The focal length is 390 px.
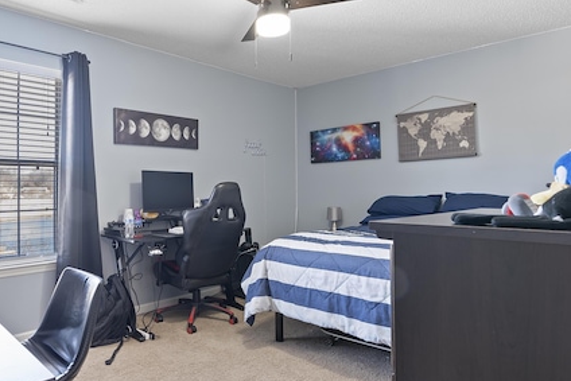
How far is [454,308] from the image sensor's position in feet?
2.30

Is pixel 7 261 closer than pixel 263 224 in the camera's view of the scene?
Yes

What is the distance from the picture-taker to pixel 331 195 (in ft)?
16.8

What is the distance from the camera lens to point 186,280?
3045 mm

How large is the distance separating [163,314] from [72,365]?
7.50ft

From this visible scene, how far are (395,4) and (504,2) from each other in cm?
82

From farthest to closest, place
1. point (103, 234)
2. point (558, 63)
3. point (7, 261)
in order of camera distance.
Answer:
point (558, 63) → point (103, 234) → point (7, 261)

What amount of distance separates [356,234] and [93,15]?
2.83 m

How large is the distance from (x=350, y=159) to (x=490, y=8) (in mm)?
2171

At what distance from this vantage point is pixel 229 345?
2.85m

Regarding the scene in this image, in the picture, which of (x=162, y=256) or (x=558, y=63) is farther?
(x=558, y=63)

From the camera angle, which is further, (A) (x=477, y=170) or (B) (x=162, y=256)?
(A) (x=477, y=170)

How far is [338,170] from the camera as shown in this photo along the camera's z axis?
5080 mm

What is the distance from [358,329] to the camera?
2399 mm

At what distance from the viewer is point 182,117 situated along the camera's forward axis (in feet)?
12.8

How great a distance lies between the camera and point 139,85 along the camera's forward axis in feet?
11.6

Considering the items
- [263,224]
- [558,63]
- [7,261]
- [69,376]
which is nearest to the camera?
[69,376]

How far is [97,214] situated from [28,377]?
2544mm

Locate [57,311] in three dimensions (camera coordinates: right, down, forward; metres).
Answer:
(-1.04, 0.55, 1.65)

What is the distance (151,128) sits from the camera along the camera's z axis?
142 inches

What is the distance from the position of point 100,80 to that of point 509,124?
12.8 feet

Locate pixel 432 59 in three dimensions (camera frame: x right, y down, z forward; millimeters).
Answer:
(1565, -1429, 4427)

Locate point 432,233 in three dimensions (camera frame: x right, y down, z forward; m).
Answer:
(0.25, 0.07, 0.71)
